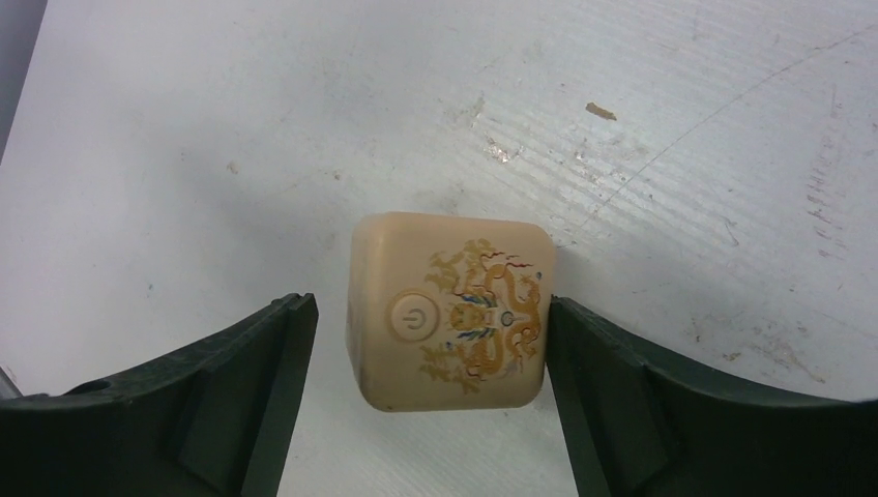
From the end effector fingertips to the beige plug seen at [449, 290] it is 28 millimetres.
